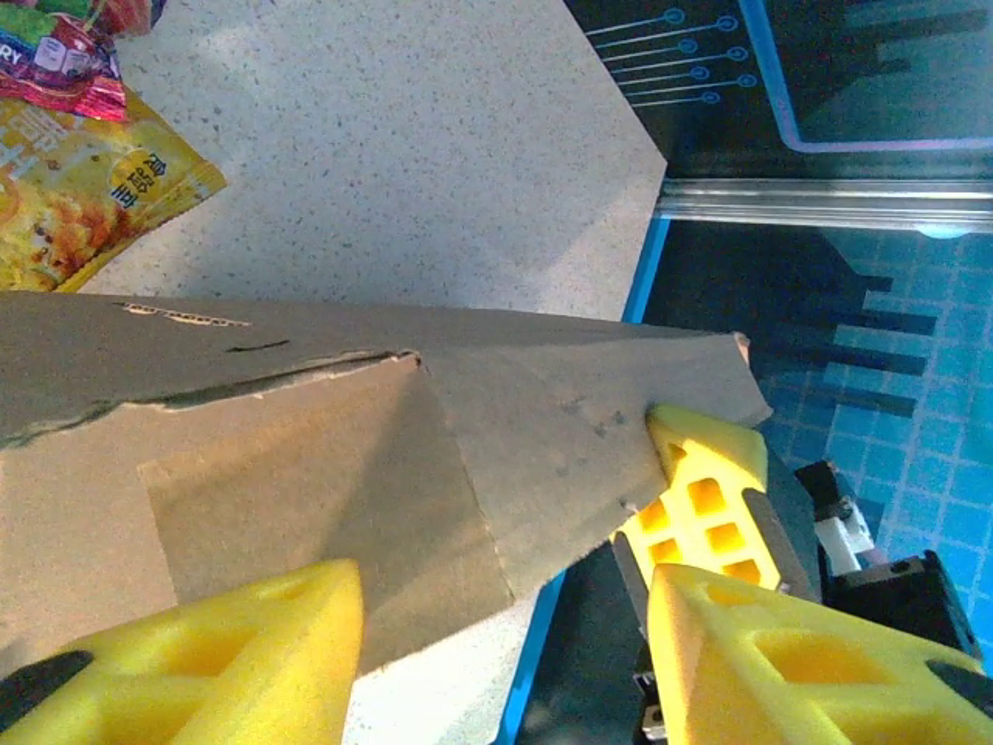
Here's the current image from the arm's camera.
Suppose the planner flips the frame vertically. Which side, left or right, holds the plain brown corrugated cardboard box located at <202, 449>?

left

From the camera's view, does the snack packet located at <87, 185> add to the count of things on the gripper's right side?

no

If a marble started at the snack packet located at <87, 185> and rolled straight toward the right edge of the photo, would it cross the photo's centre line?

yes

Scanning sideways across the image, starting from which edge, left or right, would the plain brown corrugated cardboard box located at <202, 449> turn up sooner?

left

